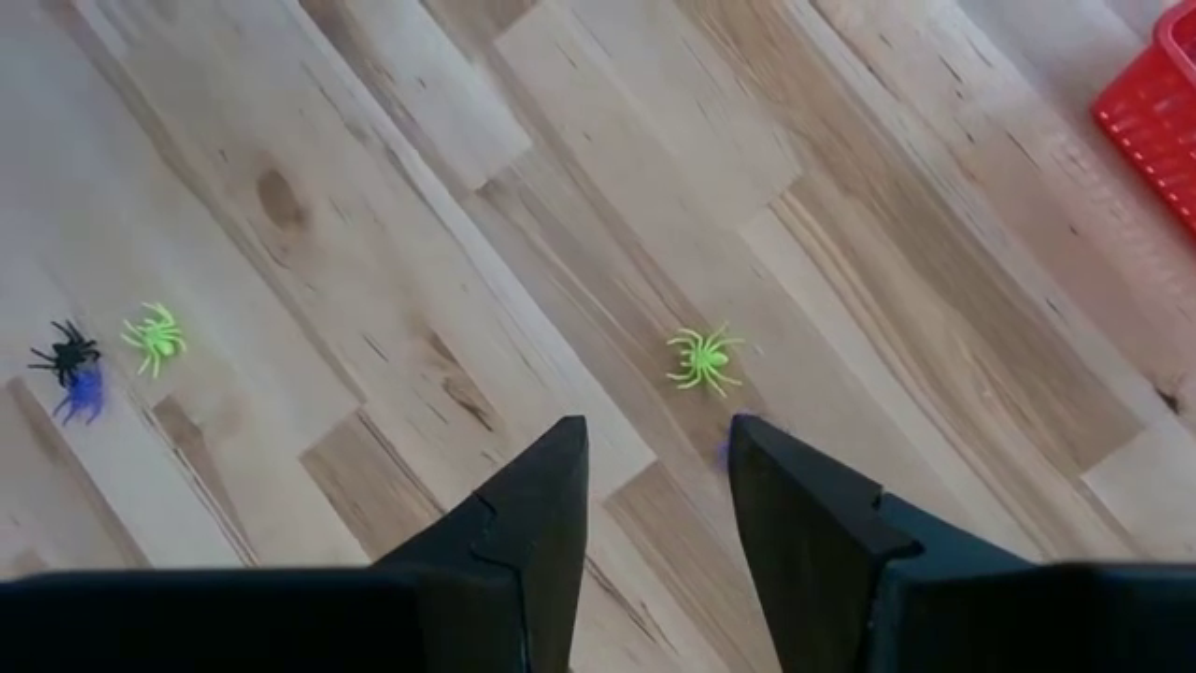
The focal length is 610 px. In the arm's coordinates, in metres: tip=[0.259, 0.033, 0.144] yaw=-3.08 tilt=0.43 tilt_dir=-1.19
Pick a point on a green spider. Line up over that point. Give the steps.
Green spider: pixel (705, 359)
Going straight down, the gripper lands at: (684, 395)
Gap right in the picture ~ 0.010 m
Gap up in the picture ~ 0.015 m
Picture right, in the arm's axes = (cos(yaw), sin(yaw)) = (cos(-3.08), sin(-3.08)) = (-0.998, -0.062)
Picture up, in the arm's axes = (-sin(yaw), cos(yaw)) = (0.062, -0.998)
Move = gap right * picture right + gap up * picture up = 0.010 * (-0.998, -0.062) + 0.015 * (0.062, -0.998) = (-0.009, -0.016) m
New position = tip + move = (0.259, 0.033) + (-0.009, -0.016) = (0.250, 0.017) m
Length of the move = sqrt((-0.009)**2 + (-0.016)**2) = 0.018 m
Lined up already (within 0.02 m)? 0.018 < 0.02, so yes
